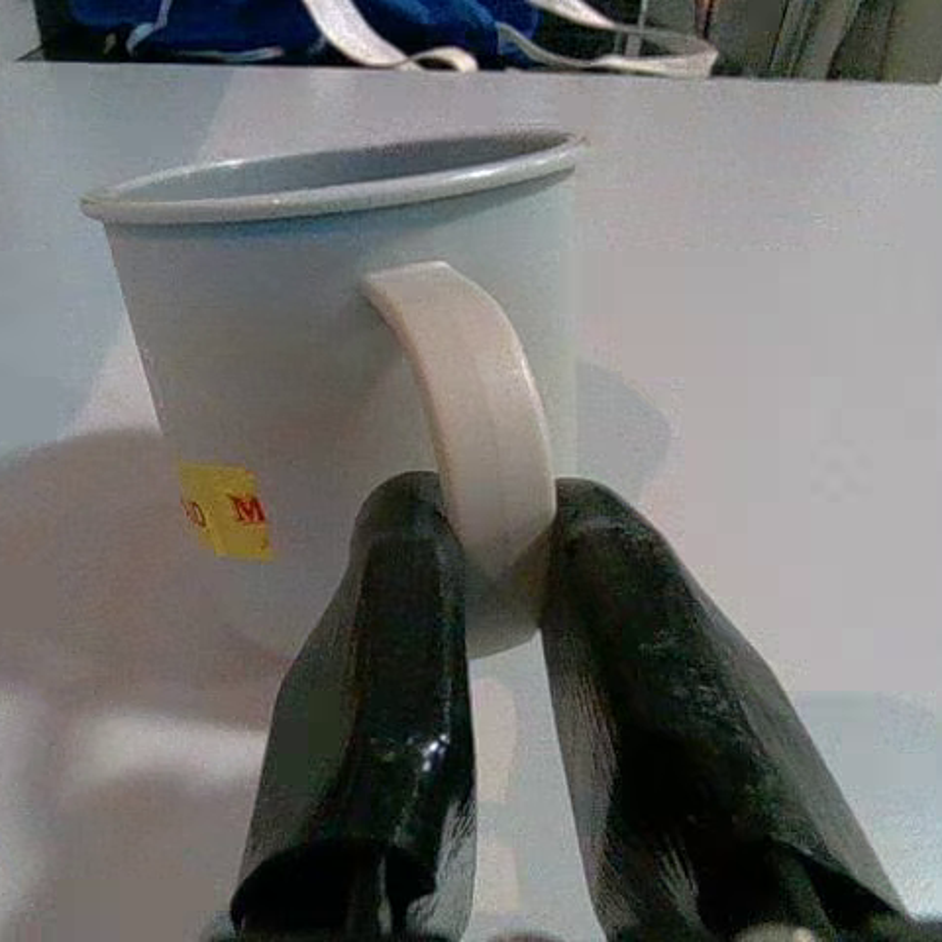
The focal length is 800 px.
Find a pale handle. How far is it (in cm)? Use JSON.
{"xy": [475, 420], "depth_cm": 8.1}
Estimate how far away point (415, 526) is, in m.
0.08
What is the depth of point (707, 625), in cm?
6.9
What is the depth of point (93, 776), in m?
0.13
